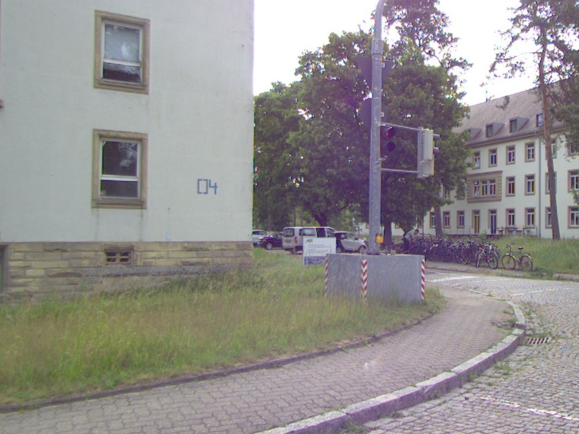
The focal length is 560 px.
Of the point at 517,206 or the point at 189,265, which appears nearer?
the point at 189,265

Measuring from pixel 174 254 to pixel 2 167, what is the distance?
5.20 metres

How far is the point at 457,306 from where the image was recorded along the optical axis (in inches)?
412

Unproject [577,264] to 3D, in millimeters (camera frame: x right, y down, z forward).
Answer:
(10824, 1718, 19939)

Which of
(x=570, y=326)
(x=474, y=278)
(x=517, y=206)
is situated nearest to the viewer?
(x=570, y=326)

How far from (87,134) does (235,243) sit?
5480mm

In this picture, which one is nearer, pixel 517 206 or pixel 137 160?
pixel 137 160

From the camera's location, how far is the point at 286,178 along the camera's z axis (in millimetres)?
53002

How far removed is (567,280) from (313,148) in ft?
58.5

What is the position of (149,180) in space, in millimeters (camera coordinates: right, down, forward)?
(-4273, -1089, 18347)

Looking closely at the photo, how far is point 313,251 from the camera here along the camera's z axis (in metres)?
20.5

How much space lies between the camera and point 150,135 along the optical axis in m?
18.4

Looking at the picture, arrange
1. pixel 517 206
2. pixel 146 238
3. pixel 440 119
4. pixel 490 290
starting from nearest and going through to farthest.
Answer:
pixel 490 290, pixel 146 238, pixel 440 119, pixel 517 206

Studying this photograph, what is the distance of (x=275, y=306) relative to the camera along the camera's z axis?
28.9ft

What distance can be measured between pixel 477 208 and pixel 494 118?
11.6 m

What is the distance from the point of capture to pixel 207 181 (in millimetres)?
19033

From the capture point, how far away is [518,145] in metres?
59.9

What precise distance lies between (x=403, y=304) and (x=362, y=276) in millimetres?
872

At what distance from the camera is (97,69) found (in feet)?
59.1

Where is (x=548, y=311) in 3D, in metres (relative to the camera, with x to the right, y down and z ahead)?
(5.08, 1.80, 10.46)

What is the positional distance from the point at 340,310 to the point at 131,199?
11.4 meters

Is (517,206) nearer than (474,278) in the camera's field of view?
No

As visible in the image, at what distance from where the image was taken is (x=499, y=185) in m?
62.6
